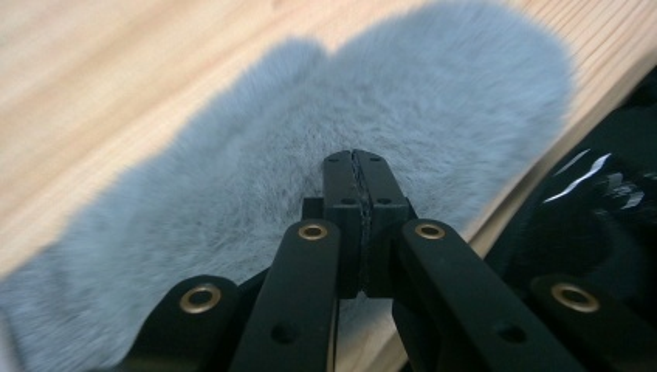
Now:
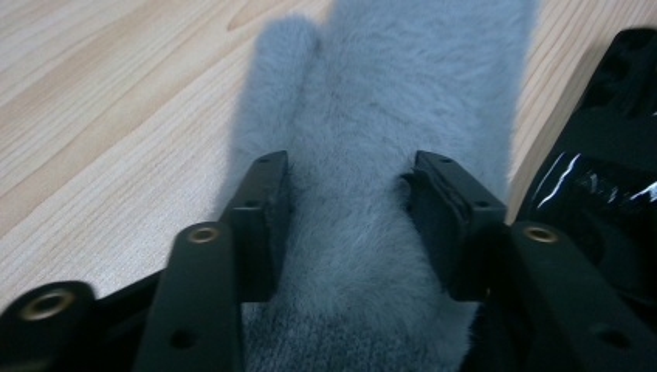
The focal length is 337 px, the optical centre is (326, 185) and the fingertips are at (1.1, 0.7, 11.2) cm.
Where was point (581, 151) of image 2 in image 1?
[611, 151]
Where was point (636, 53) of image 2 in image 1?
out of view
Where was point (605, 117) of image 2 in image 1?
[645, 119]
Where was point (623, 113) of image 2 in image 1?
out of view
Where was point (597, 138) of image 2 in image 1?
[632, 139]
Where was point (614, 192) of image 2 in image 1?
[638, 196]
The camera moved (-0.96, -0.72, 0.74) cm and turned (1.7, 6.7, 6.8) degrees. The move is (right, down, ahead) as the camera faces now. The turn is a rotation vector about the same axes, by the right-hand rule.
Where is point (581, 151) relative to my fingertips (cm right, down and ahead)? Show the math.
Match in image 1: (611, 151)
Lens distortion: small
With the camera's turn undone = (611, 151) rotated by (-1.7, -6.7, -6.8) degrees = (544, 135)
Shift in x = 544 - 581 = -37 px
Pixels from centre = 544 - 326 = 218 px
Depth = (focal length * move right - pixels from centre * move ahead) / shift = (337 * (-0.96) - 218 * 0.74) / (-37) = (-323.52 - 161.32) / (-37) = -484.84 / (-37) = 13.1 cm
Right of the camera = (x - centre x) * depth / focal length = (581 - 326) * 13.1 / 337 = 9.9 cm
Down from the camera = (y - centre y) * depth / focal length = (151 - 185) * 13.1 / 337 = -1.3 cm
Offset = (right, down, depth) - fingertips = (9.9, -1.3, 13.1) - (1.1, 0.7, 11.2) = (8.8, -2.0, 1.9) cm
Would closing now pinch that exact spot? no
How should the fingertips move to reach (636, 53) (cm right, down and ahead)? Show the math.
Match in image 1: out of view, so can't triangulate
Depth by eye ≈ 14.0 cm
Right of the camera = (x - centre x) * depth / focal length = (636 - 326) * 14.0 / 337 = 12.9 cm
Down from the camera = (y - centre y) * depth / focal length = (53 - 185) * 14.0 / 337 = -5.5 cm
Offset = (right, down, depth) - fingertips = (12.9, -5.5, 14.0) - (1.1, 0.7, 11.2) = (11.8, -6.2, 2.8) cm
Would closing now pinch that exact spot? no
